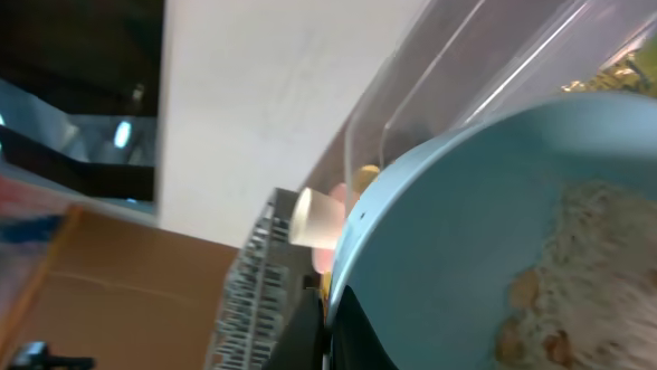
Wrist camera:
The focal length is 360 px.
Query: depth from camera for pixel x=143, y=318
Answer in inches.
Result: 41.2 inches.
Query: Along the viewing direction, how far away is pixel x=179, y=237? Answer in inches.
Result: 48.1 inches.
Query: Let me check the distance from pixel x=179, y=237 to pixel x=77, y=145. Answer in inches.
Result: 16.5 inches.
Query: Tell me whether pixel x=272, y=36 is closer to the camera than pixel x=272, y=104.
Result: Yes.
Query: What distance separates pixel x=208, y=1 from the camera? Answer in inches.
Result: 21.5 inches.
Query: am i right that pixel x=356, y=19 is further from camera than pixel x=77, y=145
Result: No.
